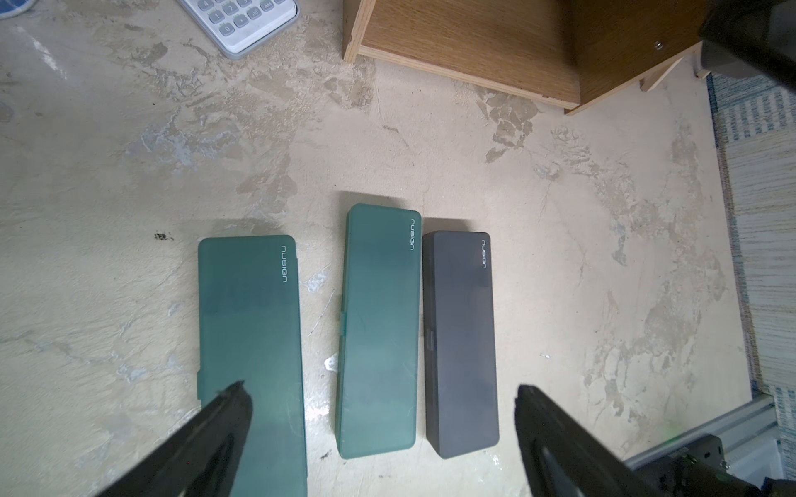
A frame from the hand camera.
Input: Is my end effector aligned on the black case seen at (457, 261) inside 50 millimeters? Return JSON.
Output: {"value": false}
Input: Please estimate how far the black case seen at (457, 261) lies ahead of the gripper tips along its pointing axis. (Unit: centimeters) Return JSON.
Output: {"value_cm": 17.1}
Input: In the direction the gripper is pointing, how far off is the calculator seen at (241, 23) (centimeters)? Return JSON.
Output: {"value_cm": 21.8}
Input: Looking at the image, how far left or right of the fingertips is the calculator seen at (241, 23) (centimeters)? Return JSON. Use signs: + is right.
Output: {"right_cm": -11.8}
